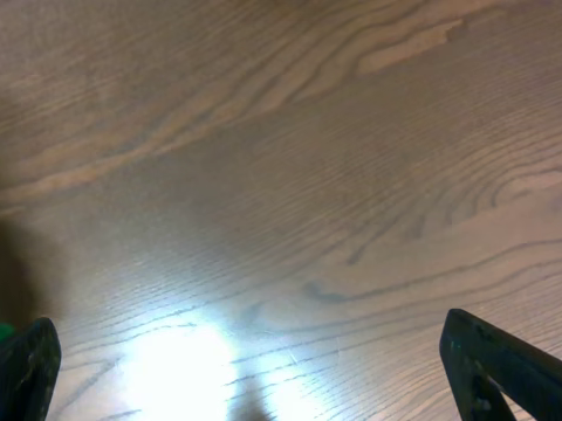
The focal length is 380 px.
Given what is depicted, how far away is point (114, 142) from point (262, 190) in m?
0.158

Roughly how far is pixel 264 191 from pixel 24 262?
0.257 m

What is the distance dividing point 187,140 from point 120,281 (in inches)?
6.33

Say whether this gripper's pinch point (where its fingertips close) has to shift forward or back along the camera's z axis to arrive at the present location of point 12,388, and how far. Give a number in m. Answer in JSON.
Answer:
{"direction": "back", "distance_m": 0.023}

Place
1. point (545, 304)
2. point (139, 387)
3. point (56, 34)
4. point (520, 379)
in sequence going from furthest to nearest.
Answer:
1. point (545, 304)
2. point (139, 387)
3. point (56, 34)
4. point (520, 379)

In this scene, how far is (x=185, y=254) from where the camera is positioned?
0.385m

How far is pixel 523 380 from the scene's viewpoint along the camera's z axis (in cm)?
7.3

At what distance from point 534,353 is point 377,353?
0.375 meters

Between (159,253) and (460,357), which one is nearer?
(460,357)

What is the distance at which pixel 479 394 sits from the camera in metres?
0.087

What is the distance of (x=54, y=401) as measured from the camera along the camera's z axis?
0.377m

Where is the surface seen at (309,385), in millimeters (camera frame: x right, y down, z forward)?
(30, 189, 414)

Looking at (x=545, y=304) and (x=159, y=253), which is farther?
(x=545, y=304)

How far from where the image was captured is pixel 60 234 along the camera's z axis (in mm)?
366

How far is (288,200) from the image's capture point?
0.396 meters

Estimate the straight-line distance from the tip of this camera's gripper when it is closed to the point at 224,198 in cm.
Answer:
30.0

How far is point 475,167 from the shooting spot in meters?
0.422

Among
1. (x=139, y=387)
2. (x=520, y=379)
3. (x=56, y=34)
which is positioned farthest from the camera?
(x=139, y=387)

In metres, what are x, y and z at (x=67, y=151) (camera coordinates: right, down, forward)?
(-0.215, -0.060, 0.362)

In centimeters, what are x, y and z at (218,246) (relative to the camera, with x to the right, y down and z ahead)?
(-6.5, 3.7, 38.9)

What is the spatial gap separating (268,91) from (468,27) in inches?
8.64

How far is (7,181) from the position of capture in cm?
35.5

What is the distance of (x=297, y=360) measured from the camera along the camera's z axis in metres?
0.410

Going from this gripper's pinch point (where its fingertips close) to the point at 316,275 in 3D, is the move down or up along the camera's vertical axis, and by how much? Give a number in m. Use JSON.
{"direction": "down", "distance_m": 0.034}

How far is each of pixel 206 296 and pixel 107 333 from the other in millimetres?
111

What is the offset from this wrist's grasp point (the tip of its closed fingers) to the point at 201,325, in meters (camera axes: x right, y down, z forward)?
(-0.073, 0.087, 0.298)

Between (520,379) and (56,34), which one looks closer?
(520,379)
